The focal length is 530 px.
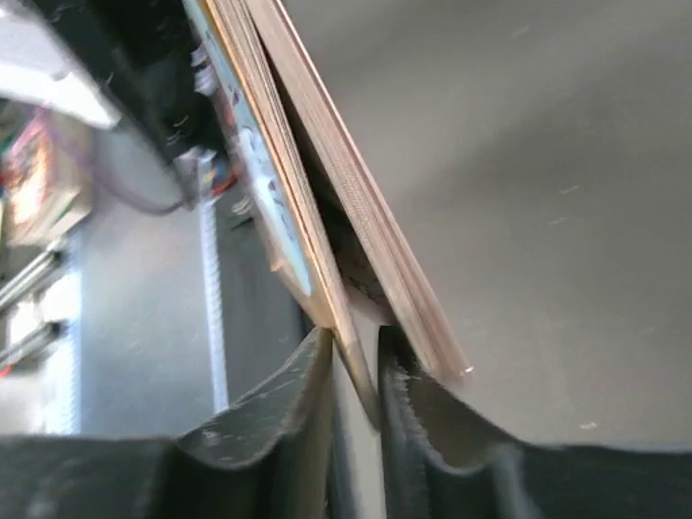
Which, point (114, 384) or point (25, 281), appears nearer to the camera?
point (114, 384)

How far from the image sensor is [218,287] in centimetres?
58.1

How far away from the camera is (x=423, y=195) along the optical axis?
42.1cm

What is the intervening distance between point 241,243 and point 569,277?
1.128ft

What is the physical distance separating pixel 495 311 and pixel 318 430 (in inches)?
11.57

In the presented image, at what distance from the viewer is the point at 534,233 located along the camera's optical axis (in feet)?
1.157

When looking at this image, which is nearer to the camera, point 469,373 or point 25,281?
point 469,373

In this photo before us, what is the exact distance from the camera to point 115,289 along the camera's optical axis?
0.744m

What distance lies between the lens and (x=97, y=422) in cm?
72.0

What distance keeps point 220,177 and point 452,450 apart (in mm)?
565

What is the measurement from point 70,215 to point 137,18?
2.268ft

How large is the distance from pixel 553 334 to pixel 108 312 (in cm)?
62.0

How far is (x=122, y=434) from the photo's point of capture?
67.0 centimetres

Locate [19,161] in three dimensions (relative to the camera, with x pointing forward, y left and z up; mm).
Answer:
(889, 538, 162)

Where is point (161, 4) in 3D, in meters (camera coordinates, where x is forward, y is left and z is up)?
(0.227, 0.078, 0.108)

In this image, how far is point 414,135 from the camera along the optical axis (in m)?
0.437

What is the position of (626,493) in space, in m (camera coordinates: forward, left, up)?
(0.031, -0.017, -0.014)

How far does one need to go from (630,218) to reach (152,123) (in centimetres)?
27.0

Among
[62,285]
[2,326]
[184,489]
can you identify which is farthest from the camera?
[2,326]

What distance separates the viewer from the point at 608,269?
317 mm

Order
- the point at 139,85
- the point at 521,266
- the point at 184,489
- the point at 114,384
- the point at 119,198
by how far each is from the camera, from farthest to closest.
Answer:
the point at 119,198
the point at 114,384
the point at 521,266
the point at 139,85
the point at 184,489

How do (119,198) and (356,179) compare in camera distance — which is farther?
(119,198)

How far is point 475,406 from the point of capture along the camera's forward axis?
36.3 cm
